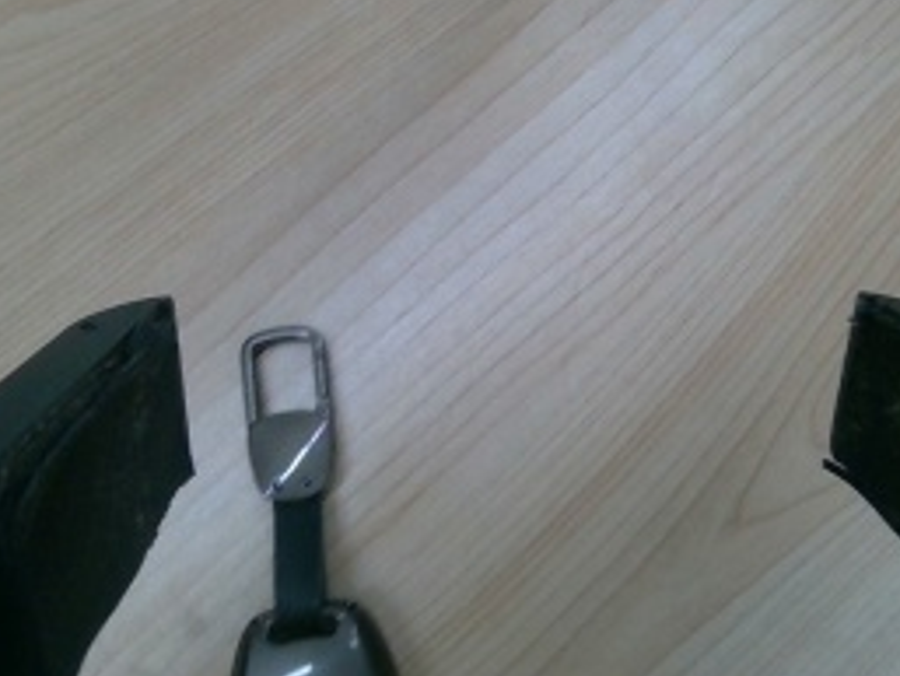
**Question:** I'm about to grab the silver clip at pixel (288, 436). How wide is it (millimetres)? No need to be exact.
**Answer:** 21 millimetres

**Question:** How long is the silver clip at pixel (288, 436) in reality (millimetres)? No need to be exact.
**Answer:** 43 millimetres

